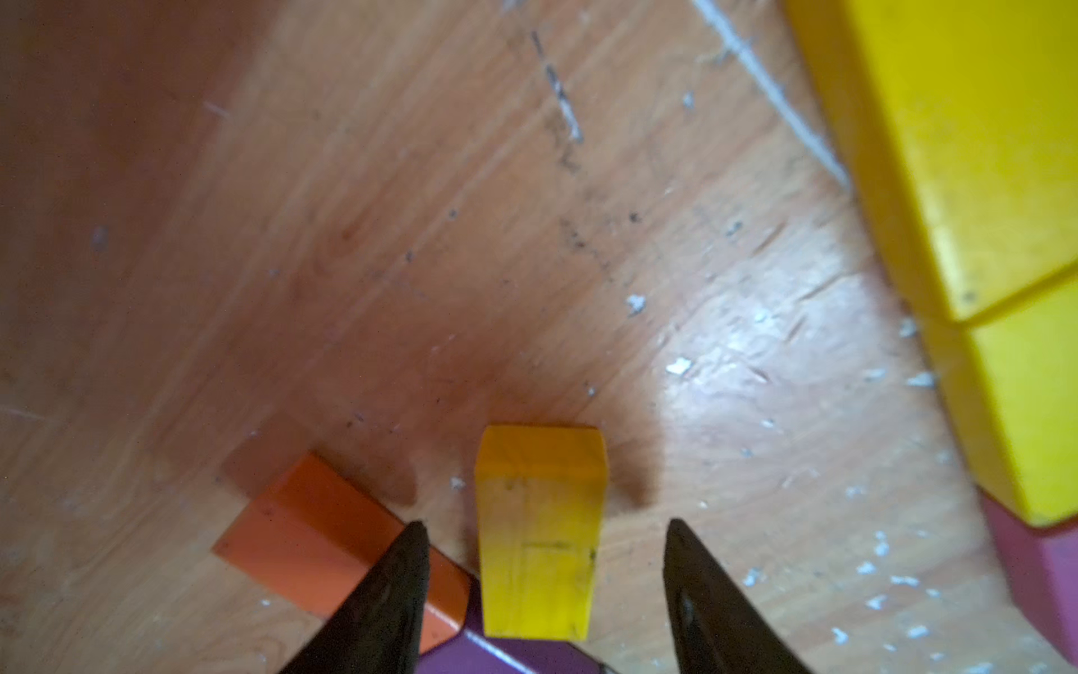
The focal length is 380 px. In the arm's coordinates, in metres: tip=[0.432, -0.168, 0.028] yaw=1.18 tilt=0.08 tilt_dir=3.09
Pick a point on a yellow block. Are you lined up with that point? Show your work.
Yellow block: at (540, 469)
Going straight down, the gripper lands at: (546, 539)
Error right in the picture ~ -0.001 m
Error up in the picture ~ 0.027 m
Picture right, in the arm's axes = (cos(yaw), sin(yaw)) = (cos(1.18), sin(1.18)) = (0.381, 0.925)
Picture up, in the arm's axes = (-sin(yaw), cos(yaw)) = (-0.925, 0.381)
Move = error right * picture right + error up * picture up = -0.001 * (0.381, 0.925) + 0.027 * (-0.925, 0.381) = (-0.025, 0.009) m
New position = tip + move = (0.432, -0.168) + (-0.025, 0.009) = (0.407, -0.159) m
Length of the move = sqrt((-0.025)**2 + 0.009**2) = 0.027 m
Lined up (within 0.02 m)? 0.027 >= 0.02, so no
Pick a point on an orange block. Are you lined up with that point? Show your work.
Orange block: at (312, 534)
Going straight down, the gripper lands at: (546, 539)
Error right in the picture ~ -0.056 m
Error up in the picture ~ 0.006 m
Picture right, in the arm's axes = (cos(yaw), sin(yaw)) = (cos(1.18), sin(1.18)) = (0.381, 0.925)
Picture up, in the arm's axes = (-sin(yaw), cos(yaw)) = (-0.925, 0.381)
Move = error right * picture right + error up * picture up = -0.056 * (0.381, 0.925) + 0.006 * (-0.925, 0.381) = (-0.027, -0.050) m
New position = tip + move = (0.432, -0.168) + (-0.027, -0.050) = (0.405, -0.218) m
Length of the move = sqrt((-0.027)**2 + (-0.050)**2) = 0.057 m
Lined up (within 0.02 m)? 0.057 >= 0.02, so no
